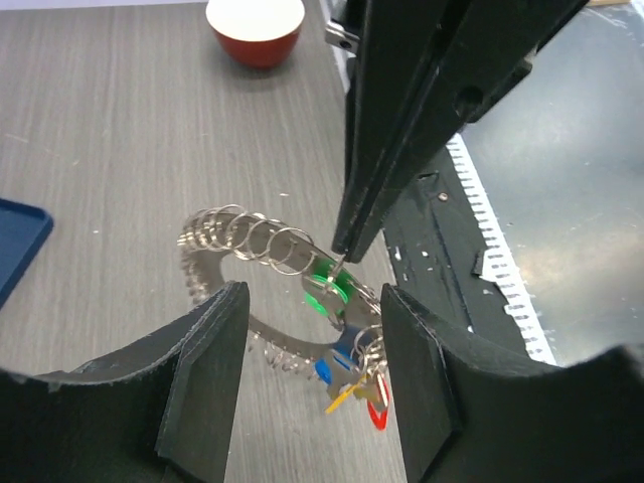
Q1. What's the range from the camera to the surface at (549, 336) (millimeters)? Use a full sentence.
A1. From the viewpoint of this photo, the surface at (549, 336) is 373 millimeters away.

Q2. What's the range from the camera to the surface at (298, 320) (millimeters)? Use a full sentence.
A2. From the viewpoint of this photo, the surface at (298, 320) is 367 millimeters away.

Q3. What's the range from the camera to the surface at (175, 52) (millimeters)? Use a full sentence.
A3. From the viewpoint of this photo, the surface at (175, 52) is 524 millimeters away.

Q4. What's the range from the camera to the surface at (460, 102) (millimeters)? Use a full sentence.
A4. From the viewpoint of this photo, the surface at (460, 102) is 120 millimeters away.

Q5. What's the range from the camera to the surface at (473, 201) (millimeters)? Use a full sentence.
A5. From the viewpoint of this photo, the surface at (473, 201) is 439 millimeters away.

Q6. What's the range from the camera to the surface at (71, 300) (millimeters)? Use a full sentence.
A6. From the viewpoint of this photo, the surface at (71, 300) is 362 millimeters away.

